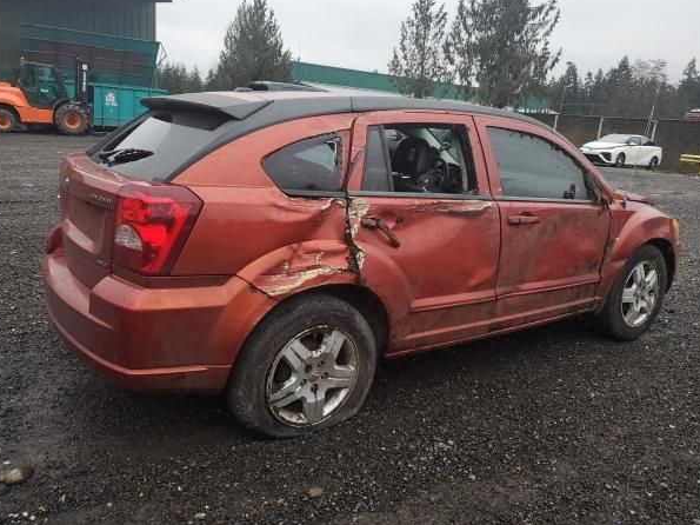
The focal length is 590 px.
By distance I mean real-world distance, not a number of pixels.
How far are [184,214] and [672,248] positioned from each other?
3.75 m

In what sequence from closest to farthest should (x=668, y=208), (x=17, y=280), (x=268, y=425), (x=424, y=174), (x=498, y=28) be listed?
(x=268, y=425) → (x=424, y=174) → (x=17, y=280) → (x=668, y=208) → (x=498, y=28)

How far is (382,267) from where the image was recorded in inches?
110

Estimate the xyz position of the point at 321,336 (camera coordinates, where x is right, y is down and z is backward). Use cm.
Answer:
(-13, 35, -277)

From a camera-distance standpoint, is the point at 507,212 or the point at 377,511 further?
the point at 507,212

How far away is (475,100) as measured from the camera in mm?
27665

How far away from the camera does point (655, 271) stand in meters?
4.38

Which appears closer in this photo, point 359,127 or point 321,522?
point 321,522

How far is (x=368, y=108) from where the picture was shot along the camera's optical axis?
116 inches

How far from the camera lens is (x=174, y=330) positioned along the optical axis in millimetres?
2379

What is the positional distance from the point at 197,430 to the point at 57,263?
3.74 ft

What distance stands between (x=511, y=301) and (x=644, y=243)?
4.51 ft

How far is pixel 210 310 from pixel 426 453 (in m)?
1.22

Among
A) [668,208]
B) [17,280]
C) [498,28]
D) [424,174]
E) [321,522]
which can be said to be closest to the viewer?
[321,522]

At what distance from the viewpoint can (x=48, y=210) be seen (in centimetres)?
749

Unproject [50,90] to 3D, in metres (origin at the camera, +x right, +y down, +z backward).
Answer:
(-10.11, -5.81, -19.86)

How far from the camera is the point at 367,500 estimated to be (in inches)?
95.3

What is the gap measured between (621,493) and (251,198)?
206 cm

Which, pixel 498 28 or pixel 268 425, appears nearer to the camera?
pixel 268 425

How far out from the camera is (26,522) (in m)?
2.19

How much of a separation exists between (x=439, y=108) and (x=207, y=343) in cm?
178

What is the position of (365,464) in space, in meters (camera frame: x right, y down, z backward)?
(0.07, 0.91, -2.66)

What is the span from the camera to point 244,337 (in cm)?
250
